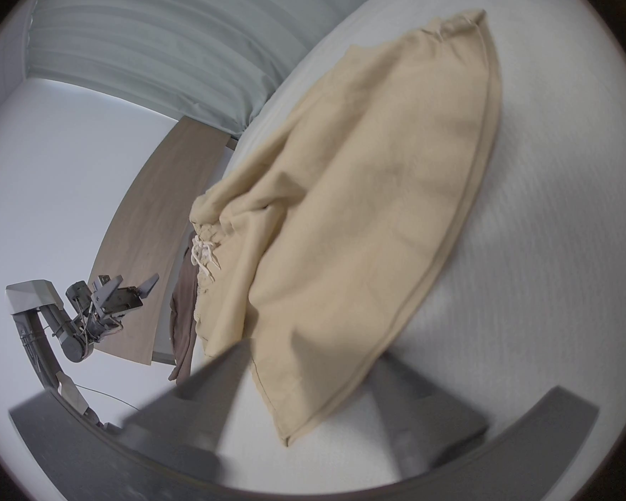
What's the distance to pixel [381, 270] from the camera position?
(a) 24 mm (b) 43 mm (c) 76 mm
c
From where this photo was taken, how far away is pixel [343, 235]?
(a) 62 mm (b) 91 mm
b
Need to know the nearer one: pixel [415, 247] or pixel [167, 295].
(a) pixel [167, 295] (b) pixel [415, 247]
b
Of pixel [201, 129] and pixel [403, 285], which has the smaller depth?
(a) pixel [403, 285] (b) pixel [201, 129]
a
pixel [398, 224] further than 40 mm from cam
(a) Yes (b) No
a
What is the Euclidean distance between pixel [381, 270] and pixel [167, 295]?
(a) 2054 mm (b) 976 mm (c) 463 mm
b
